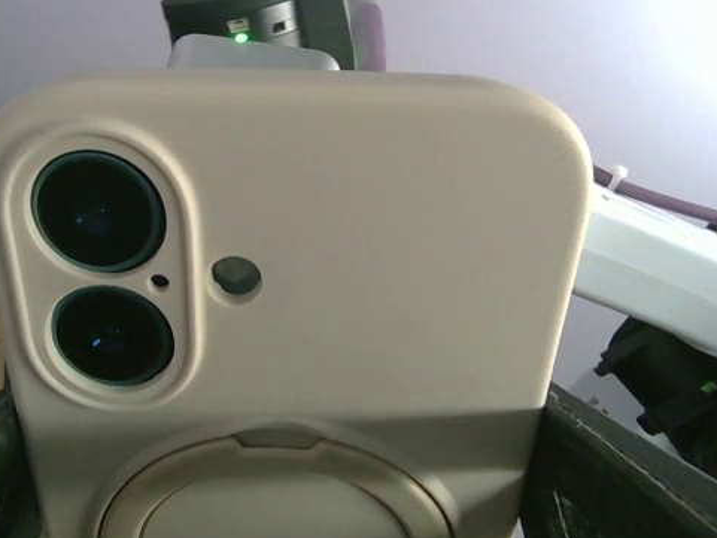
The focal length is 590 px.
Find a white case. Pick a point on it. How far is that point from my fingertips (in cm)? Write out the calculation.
Where the fingertips would meet: at (276, 419), depth: about 9.5 cm
White case: at (407, 209), depth: about 7.1 cm
Forward = object depth - fingertip depth = 7.1 - 9.5 = -2.4 cm
Right of the fingertips: about 1.6 cm
Down from the fingertips: about -3.4 cm
Straight-line distance = sqrt(forward^2 + right^2 + down^2) = sqrt((-2.4)^2 + 1.6^2 + (-3.4)^2) = 4.5 cm
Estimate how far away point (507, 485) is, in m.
0.085
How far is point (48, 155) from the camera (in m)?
0.067
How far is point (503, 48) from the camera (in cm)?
63.9
